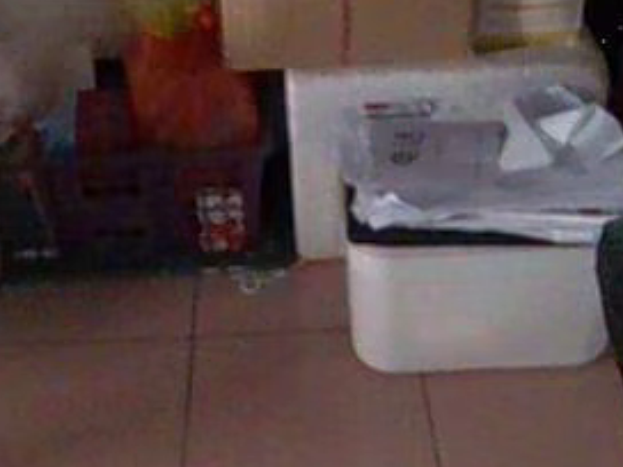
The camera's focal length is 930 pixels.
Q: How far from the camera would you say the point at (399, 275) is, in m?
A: Maybe 0.986 m.
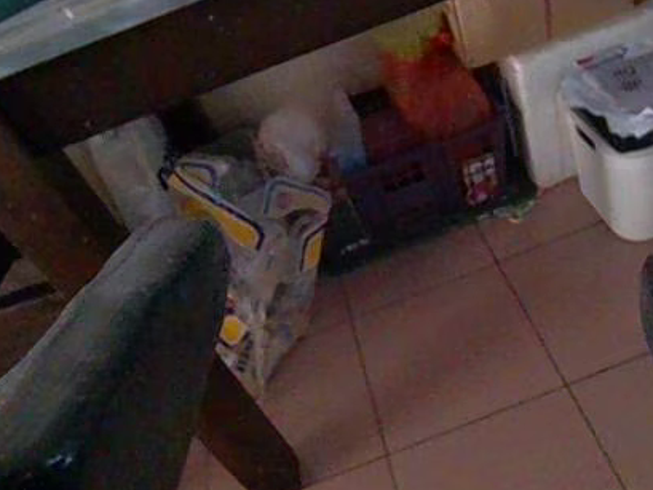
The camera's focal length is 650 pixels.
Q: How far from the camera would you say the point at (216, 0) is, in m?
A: Maybe 0.493 m.
